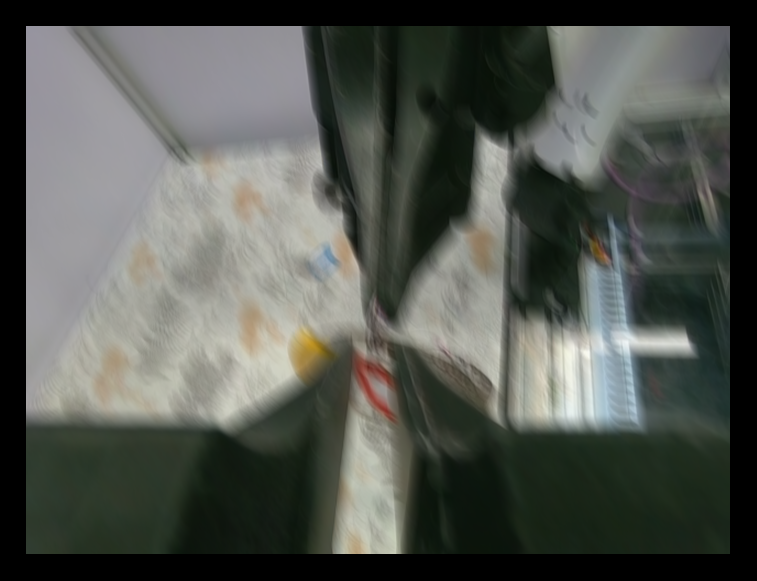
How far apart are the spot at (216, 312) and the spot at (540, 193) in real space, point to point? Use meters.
0.495 meters.
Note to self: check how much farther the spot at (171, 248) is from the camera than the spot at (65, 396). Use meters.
0.115 meters.
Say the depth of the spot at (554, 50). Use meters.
0.281 meters.
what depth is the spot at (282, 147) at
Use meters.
0.912 meters.
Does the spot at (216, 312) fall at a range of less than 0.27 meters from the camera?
No.
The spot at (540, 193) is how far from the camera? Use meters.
0.453 meters.
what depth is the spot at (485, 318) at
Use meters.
0.546 meters.
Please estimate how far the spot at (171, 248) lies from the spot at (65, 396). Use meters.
0.292 meters.
